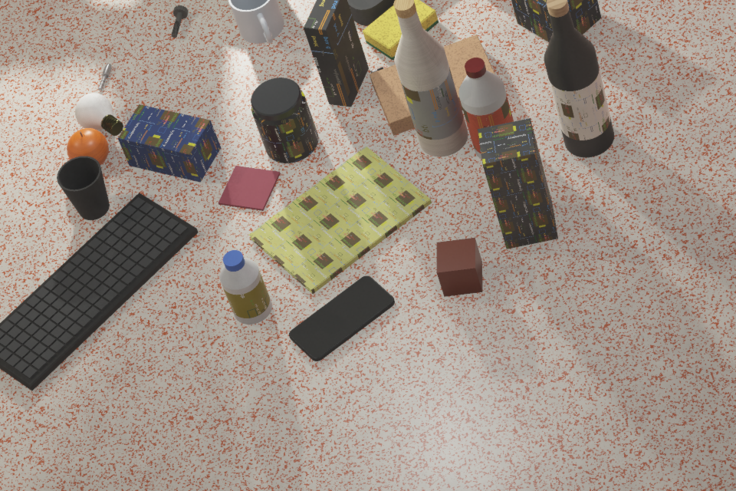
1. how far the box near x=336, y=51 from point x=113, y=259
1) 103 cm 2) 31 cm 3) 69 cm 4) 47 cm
4) 47 cm
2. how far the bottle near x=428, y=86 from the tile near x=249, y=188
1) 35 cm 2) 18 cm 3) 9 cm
1) 35 cm
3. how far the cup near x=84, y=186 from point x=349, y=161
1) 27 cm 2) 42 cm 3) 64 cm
2) 42 cm
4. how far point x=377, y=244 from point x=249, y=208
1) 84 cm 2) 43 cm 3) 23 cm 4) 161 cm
3) 23 cm
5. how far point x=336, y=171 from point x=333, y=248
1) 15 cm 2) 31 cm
1) 15 cm
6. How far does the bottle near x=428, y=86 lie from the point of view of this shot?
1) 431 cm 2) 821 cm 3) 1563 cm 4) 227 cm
1) 431 cm
